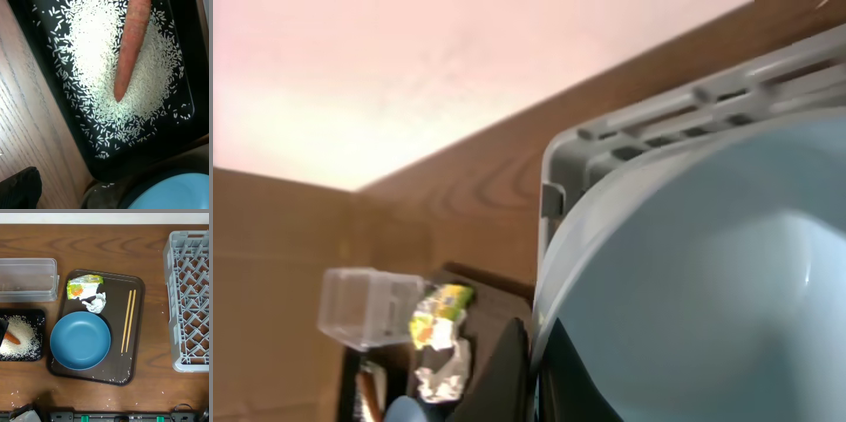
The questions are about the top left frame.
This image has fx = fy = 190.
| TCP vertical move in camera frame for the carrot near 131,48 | Up. |
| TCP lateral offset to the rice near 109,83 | 1.0 inches left. |
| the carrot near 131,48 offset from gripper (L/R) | 0.1 inches right. |
